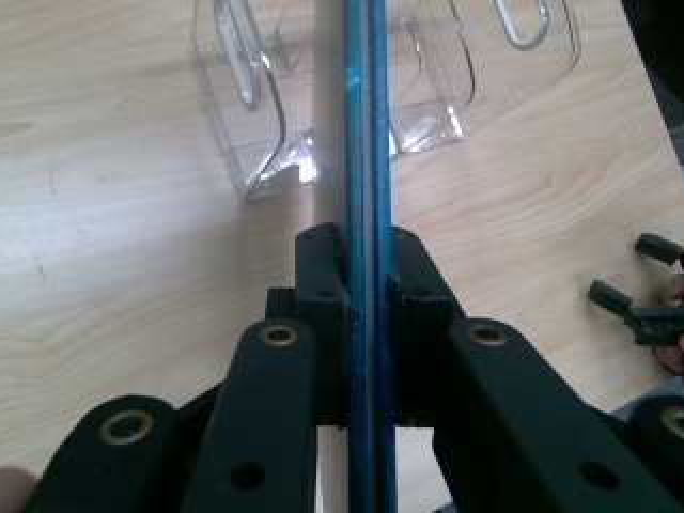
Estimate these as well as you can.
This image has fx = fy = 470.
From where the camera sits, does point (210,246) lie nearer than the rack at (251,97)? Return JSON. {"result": false}
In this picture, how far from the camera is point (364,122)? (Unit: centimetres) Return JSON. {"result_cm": 9.3}
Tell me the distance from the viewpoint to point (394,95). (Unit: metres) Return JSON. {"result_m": 0.456}
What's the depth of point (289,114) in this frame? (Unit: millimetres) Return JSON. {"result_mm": 416}
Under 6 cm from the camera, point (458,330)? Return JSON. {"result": false}
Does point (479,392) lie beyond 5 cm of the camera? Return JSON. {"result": true}
